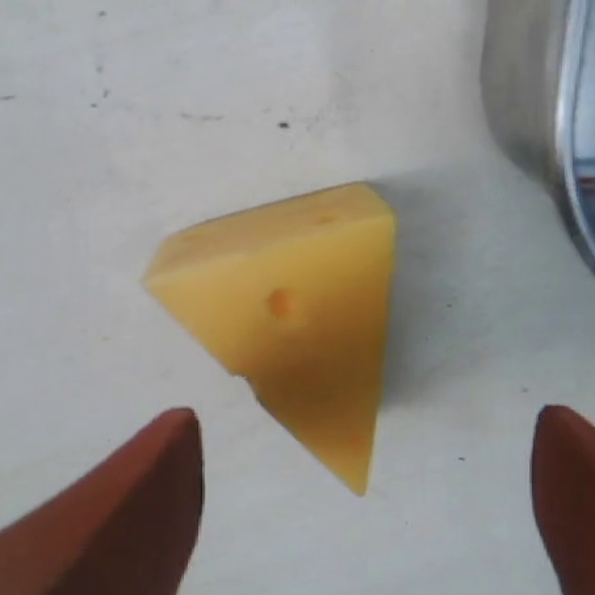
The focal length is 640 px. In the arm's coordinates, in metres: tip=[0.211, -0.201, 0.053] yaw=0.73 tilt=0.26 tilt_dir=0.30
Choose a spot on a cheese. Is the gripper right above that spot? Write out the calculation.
Cheese: pixel (290, 308)
Where the gripper would land: (344, 389)
Error right in the picture: about -0.010 m
Error up in the picture: about 0.021 m
Picture right, in the arm's axes = (cos(yaw), sin(yaw)) = (cos(0.73), sin(0.73)) = (0.745, 0.667)
Picture up, in the arm's axes = (-sin(yaw), cos(yaw)) = (-0.667, 0.745)
Move = error right * picture right + error up * picture up = -0.010 * (0.745, 0.667) + 0.021 * (-0.667, 0.745) = (-0.021, 0.009) m
Target = tip + move = (0.211, -0.201) + (-0.021, 0.009) = (0.190, -0.192) m
Length of the move = sqrt((-0.021)^2 + 0.009^2) = 0.023 m
Lined up (within 0.02 m)? 0.023 >= 0.02, so no
